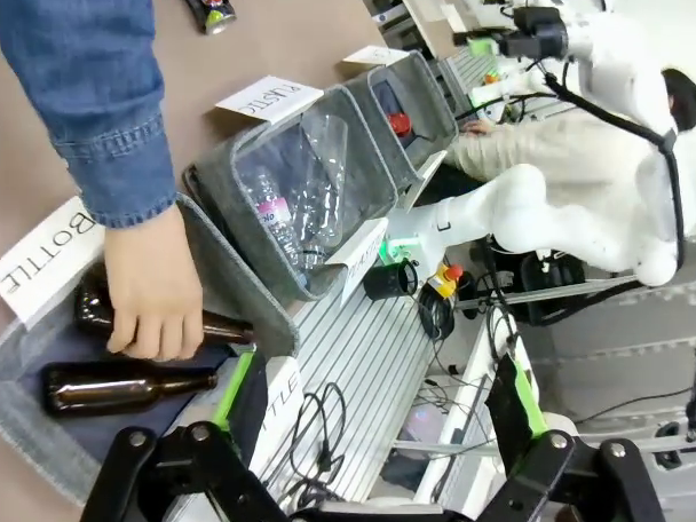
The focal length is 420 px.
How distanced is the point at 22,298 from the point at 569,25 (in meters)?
0.79

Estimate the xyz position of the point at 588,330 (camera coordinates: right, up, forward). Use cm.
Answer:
(180.1, -51.3, 272.0)

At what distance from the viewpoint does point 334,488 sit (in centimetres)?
76.3

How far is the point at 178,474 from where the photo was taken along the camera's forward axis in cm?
8.5

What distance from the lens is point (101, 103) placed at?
0.21m

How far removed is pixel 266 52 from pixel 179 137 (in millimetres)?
250

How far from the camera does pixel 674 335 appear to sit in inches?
85.80

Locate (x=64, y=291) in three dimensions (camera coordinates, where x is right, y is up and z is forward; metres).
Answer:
(-0.246, -0.026, 0.302)

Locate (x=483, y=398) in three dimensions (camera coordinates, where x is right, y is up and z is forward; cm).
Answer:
(38.1, -38.6, 108.1)

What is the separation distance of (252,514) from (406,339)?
1.02 m

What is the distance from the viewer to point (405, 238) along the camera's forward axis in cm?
100.2

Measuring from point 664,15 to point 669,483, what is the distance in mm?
2680

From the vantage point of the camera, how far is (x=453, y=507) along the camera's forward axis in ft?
2.88

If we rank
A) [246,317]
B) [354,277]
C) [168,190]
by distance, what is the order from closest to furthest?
[168,190] < [246,317] < [354,277]

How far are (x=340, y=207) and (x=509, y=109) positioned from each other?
162.5cm

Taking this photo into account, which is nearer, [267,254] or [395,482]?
[267,254]

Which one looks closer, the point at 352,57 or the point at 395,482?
the point at 352,57

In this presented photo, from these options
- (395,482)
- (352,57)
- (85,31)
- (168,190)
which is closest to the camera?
(85,31)

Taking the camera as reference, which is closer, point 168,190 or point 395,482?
point 168,190

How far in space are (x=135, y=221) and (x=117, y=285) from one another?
0.199 feet

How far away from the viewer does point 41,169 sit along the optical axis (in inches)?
13.83

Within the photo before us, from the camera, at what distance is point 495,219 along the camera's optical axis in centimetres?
85.5

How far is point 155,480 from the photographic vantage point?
3.23 inches
